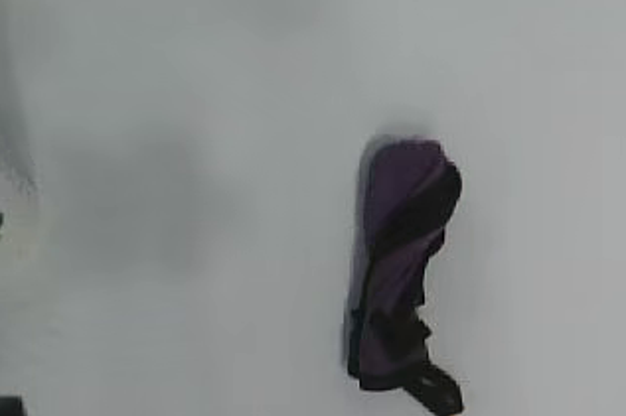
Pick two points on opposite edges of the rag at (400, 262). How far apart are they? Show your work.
True size ≈ 12.7 cm
Edges: (400, 136), (402, 391)
Apparent size = sqrt((402 - 400)^2 + (391 - 136)^2) = 255 px
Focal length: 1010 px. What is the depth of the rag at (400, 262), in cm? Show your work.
Distance = focal length * true size / apparent size = 1010 * 12.7 / 255 = 50.3 cm
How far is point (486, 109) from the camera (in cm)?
51.8
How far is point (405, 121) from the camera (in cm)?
52.1
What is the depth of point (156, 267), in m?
0.519
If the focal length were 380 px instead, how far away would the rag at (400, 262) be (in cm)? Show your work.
Distance = focal length * true size / apparent size = 380 * 12.7 / 255 = 18.9 cm
